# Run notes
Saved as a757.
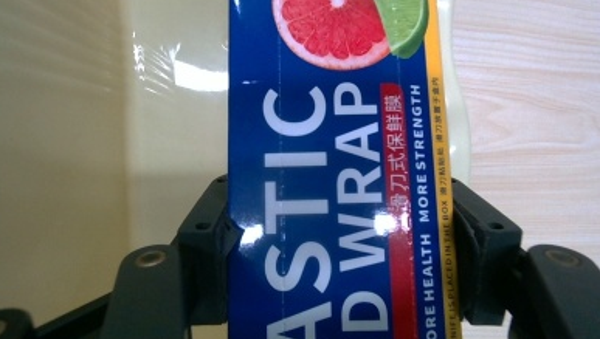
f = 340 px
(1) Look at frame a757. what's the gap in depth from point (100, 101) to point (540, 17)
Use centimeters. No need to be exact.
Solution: 7
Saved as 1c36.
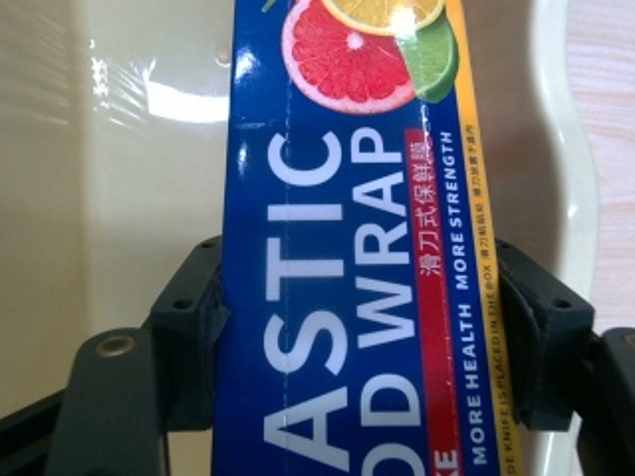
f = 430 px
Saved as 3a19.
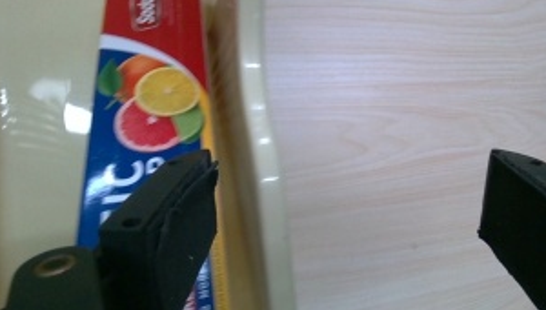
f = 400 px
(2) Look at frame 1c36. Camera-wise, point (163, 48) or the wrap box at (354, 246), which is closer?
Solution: wrap box at (354, 246)
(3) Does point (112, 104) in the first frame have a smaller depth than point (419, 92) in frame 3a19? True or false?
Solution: True.
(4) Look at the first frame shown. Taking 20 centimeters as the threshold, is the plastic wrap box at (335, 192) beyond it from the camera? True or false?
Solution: False.
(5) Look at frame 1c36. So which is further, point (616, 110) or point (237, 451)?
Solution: point (616, 110)
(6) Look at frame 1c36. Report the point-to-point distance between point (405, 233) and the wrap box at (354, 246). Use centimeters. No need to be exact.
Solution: 1
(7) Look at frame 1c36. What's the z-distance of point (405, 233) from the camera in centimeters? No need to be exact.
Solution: 8
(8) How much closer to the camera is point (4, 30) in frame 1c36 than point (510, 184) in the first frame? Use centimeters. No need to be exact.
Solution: 14
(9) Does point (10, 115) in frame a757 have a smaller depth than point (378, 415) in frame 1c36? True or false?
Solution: False.
